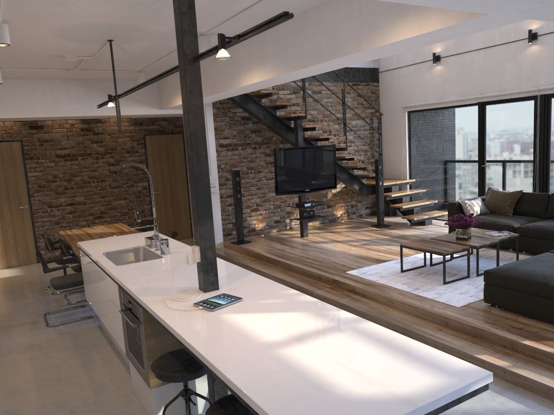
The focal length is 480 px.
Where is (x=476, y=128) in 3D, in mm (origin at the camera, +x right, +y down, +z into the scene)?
(3312, -1426, 7947)

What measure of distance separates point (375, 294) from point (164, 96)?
4399mm

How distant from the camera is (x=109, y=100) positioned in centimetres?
439

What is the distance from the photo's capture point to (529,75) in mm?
7010

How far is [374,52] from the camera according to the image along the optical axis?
11.6ft

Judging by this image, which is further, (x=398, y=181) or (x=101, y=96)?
(x=398, y=181)

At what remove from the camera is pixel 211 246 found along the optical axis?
3002mm

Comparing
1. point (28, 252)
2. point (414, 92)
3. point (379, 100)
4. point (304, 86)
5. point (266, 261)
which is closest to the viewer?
point (266, 261)

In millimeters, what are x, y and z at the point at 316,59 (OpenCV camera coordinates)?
(326, -1272, 3927)

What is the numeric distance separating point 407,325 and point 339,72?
603 cm

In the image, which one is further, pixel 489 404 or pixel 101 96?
pixel 101 96

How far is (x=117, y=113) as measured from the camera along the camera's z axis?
462 cm

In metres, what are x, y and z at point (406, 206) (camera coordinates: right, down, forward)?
(2.25, -0.15, 8.37)

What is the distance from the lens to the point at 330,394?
5.65 feet

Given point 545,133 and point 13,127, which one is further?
point 13,127

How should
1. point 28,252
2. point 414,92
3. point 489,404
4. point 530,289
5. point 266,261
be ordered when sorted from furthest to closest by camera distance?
point 414,92, point 28,252, point 266,261, point 530,289, point 489,404

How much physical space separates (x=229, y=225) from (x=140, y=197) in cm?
207

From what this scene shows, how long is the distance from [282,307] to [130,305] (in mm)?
1216

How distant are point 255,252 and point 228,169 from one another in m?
1.67

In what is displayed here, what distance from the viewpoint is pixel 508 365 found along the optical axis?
3.49 m

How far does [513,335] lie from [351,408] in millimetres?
2683

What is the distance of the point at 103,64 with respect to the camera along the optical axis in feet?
18.8

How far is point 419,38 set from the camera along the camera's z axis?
3107 millimetres
